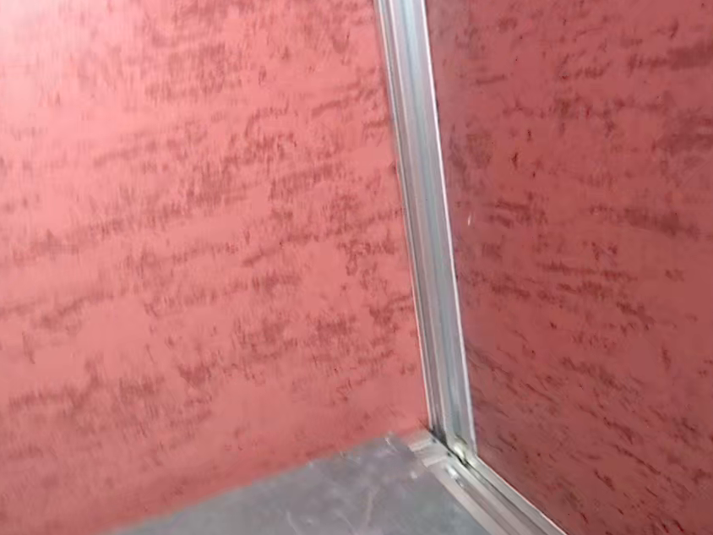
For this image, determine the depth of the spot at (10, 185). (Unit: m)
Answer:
0.435 m
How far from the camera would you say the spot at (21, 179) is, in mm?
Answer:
438 mm
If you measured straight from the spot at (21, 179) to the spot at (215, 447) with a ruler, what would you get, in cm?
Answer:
29.2 cm
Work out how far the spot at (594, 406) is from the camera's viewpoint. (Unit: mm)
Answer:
440 mm
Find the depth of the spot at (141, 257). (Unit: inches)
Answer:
19.2 in
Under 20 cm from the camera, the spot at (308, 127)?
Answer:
no
